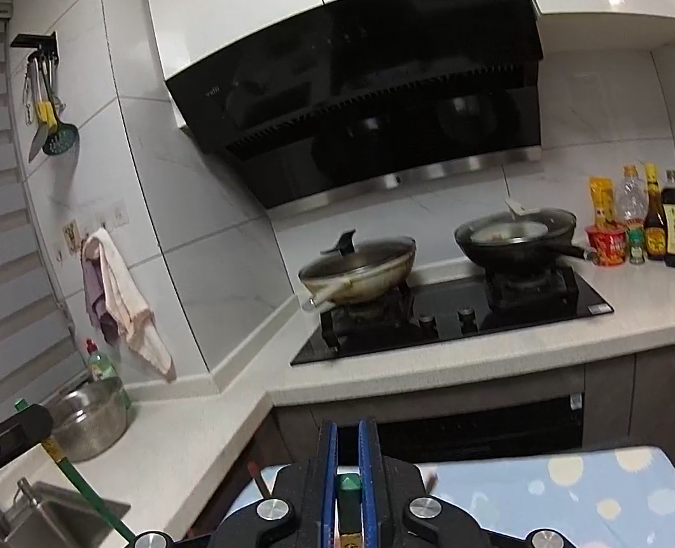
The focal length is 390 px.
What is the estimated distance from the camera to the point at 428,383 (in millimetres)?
732

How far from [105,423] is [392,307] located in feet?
2.574

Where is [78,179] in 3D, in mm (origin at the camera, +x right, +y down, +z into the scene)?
(-658, -268, 837)

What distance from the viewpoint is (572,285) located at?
0.825 meters

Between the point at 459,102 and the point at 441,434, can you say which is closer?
the point at 441,434

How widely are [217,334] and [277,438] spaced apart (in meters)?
0.301

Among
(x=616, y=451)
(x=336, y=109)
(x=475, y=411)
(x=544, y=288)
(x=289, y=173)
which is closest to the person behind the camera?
(x=616, y=451)

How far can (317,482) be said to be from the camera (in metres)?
0.081

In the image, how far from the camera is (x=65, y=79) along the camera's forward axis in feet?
2.525

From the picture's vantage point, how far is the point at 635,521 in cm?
30.0

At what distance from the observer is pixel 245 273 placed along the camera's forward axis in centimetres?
114.8

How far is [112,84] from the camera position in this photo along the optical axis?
74.3 centimetres

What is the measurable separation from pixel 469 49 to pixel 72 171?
1.002 meters

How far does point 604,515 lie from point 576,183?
103.5 cm

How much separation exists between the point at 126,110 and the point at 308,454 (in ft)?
3.084

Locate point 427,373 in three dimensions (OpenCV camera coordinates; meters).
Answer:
(0.174, 0.189, 0.727)

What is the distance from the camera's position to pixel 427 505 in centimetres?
6.9

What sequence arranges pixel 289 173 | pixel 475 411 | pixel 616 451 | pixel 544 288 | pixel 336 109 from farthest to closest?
pixel 289 173, pixel 336 109, pixel 544 288, pixel 475 411, pixel 616 451

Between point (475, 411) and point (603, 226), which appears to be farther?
point (603, 226)

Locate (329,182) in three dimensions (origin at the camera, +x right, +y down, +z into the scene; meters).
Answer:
(-0.024, -0.283, 1.198)

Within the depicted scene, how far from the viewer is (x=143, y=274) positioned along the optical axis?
0.852 m

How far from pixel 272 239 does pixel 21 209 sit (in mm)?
857

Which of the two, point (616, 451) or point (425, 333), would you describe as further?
point (425, 333)
